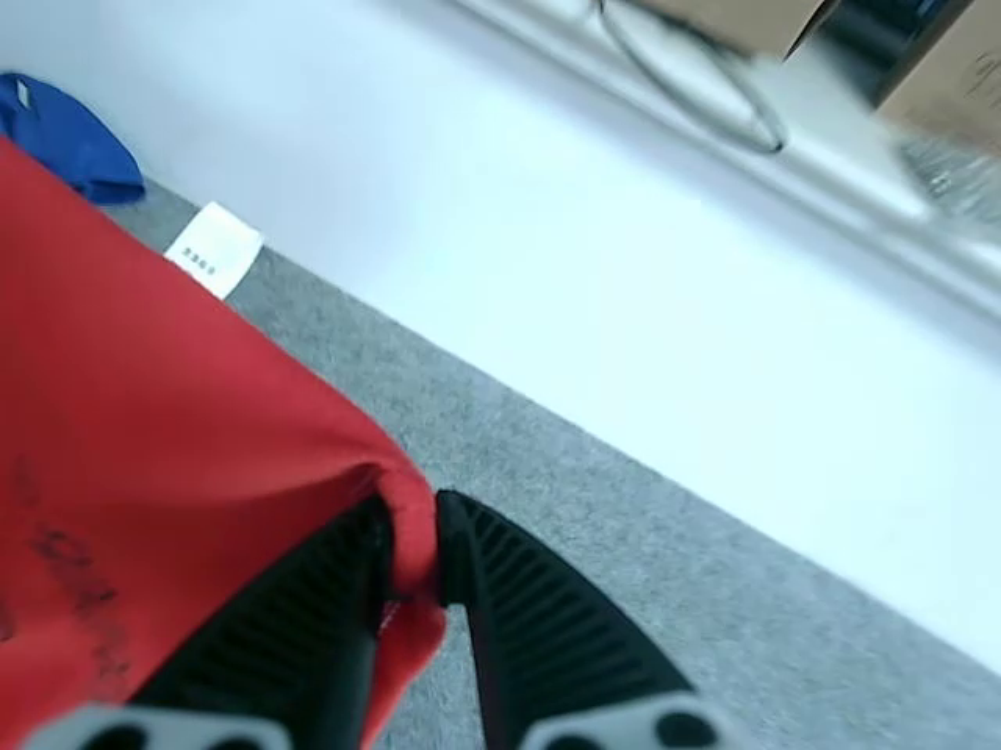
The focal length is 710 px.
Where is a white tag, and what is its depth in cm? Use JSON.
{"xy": [216, 249], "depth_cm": 52.8}
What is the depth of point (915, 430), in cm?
42.6
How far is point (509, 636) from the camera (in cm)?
9.2
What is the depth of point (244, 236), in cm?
54.2
